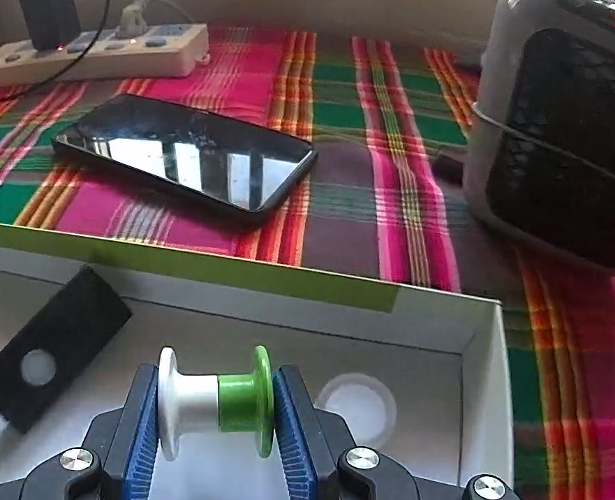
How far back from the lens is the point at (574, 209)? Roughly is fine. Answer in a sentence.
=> The range from the camera to the point at (574, 209) is 7 in.
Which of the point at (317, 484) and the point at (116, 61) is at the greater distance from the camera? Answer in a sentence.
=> Out of the point at (317, 484) and the point at (116, 61), the one further from the camera is the point at (116, 61).
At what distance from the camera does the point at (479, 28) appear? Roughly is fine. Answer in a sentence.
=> In camera coordinates, the point at (479, 28) has a depth of 16 in.
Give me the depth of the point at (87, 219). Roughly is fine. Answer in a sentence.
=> The depth of the point at (87, 219) is 8 in.
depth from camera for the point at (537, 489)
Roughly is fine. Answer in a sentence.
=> The camera sees the point at (537, 489) at a depth of 5 in.
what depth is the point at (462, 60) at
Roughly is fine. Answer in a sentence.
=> Along the camera's viewing axis, the point at (462, 60) is 15 in out.
